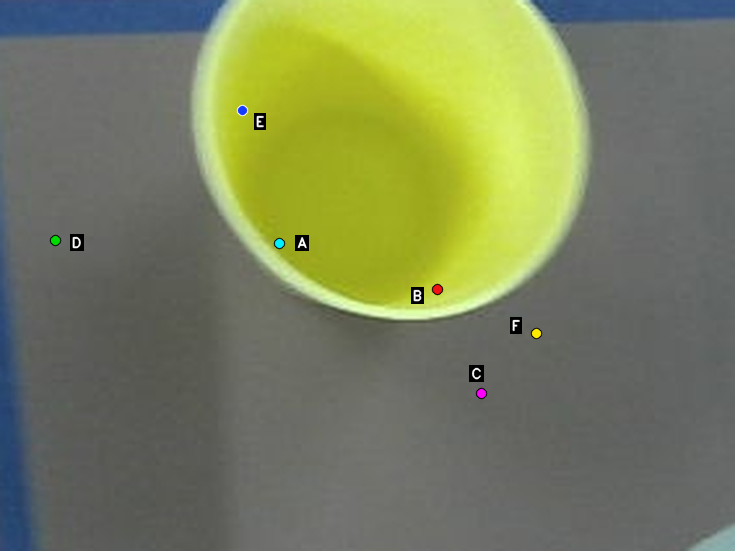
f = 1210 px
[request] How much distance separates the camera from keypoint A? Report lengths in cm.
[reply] Roughly 31.0 cm
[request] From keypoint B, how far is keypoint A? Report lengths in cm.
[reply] Roughly 5.0 cm
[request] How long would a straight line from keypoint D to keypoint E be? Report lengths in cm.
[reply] Roughly 6.2 cm
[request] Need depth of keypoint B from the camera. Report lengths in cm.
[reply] Roughly 28.2 cm
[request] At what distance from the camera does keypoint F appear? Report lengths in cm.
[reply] Roughly 31.9 cm
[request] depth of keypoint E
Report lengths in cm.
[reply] Roughly 27.7 cm
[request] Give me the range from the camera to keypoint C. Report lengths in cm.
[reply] Roughly 31.5 cm
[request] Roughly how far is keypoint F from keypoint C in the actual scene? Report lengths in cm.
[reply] Roughly 2.2 cm
